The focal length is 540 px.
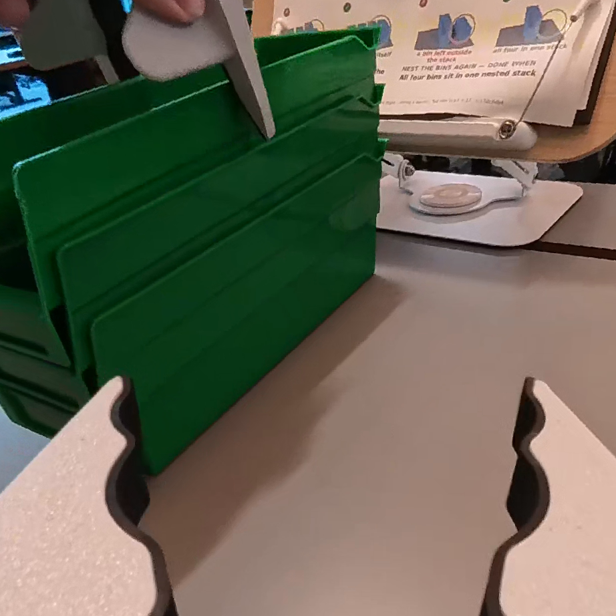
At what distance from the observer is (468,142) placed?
426mm

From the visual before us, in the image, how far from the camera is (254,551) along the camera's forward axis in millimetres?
233

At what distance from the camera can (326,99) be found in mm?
358

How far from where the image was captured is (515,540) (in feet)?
0.257

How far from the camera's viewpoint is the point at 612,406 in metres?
0.285

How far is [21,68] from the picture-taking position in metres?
3.245

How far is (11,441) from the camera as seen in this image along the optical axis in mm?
336

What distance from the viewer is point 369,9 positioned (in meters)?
0.484

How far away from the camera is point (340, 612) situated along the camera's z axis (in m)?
0.199
